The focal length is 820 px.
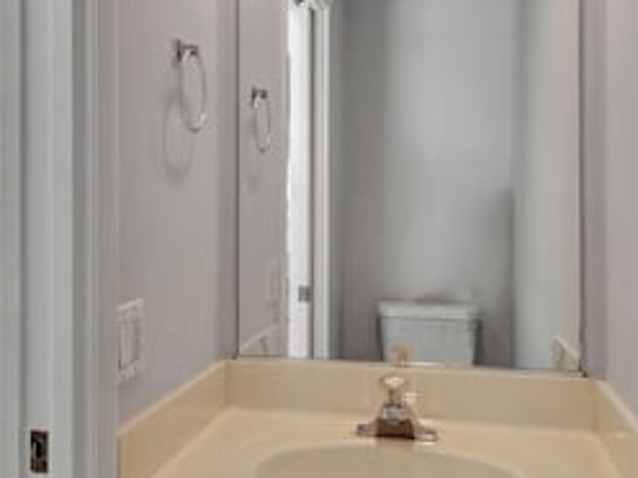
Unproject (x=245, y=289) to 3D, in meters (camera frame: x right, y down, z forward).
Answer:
(-0.16, 0.10, 1.74)

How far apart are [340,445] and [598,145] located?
0.74 m

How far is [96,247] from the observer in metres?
1.09

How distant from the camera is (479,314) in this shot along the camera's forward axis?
172cm

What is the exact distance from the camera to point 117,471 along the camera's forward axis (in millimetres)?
1199

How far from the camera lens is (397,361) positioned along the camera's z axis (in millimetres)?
1714

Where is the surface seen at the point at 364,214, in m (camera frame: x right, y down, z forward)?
(0.09, -0.06, 1.78)

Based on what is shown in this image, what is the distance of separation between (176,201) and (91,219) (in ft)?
1.14

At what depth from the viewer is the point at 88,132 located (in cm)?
107

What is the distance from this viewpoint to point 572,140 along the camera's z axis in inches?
64.2

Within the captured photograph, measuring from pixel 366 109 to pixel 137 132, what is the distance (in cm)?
65

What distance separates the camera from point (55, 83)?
1057mm

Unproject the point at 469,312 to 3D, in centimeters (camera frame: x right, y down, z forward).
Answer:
(30, 15, 173)

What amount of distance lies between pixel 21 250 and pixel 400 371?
0.86 meters

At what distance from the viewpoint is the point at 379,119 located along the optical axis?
5.77 feet

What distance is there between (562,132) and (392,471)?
0.73 meters

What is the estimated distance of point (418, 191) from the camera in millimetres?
1762

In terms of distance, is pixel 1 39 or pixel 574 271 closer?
pixel 1 39

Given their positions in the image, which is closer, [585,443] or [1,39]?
[1,39]

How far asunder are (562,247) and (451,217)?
0.23 m
